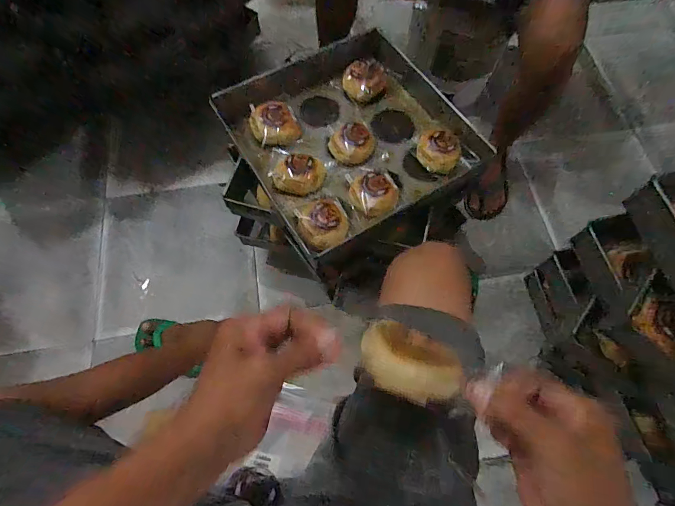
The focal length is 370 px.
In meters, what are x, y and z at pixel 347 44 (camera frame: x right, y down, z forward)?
(0.023, -0.471, 0.839)

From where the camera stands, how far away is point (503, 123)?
40.57 inches

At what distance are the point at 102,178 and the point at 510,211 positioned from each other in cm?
116.7

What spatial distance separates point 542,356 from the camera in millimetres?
879

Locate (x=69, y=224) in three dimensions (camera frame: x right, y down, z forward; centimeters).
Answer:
(-72.5, -7.8, 100.7)

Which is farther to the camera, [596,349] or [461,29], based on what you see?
[461,29]

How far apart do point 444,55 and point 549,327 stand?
2.524ft

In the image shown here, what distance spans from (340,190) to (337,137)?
0.113 m

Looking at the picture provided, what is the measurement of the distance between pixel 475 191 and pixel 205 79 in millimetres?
826

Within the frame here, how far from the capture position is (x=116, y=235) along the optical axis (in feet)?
3.314

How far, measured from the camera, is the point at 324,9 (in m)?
1.044

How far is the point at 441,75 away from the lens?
3.506 feet

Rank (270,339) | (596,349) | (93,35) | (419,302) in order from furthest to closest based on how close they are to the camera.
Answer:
(93,35), (596,349), (419,302), (270,339)

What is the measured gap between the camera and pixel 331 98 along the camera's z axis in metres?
0.829

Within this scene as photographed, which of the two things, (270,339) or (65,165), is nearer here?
(270,339)

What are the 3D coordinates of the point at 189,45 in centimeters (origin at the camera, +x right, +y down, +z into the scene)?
(-39.2, -54.9, 98.6)

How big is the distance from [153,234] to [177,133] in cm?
30.4

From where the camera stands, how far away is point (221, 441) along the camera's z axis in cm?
25.5

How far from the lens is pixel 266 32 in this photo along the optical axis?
1.346 m

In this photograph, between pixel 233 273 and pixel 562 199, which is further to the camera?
pixel 562 199

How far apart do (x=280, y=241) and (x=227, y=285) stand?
0.210 meters

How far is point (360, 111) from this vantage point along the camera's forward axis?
32.15 inches

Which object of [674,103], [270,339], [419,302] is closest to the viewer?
[270,339]
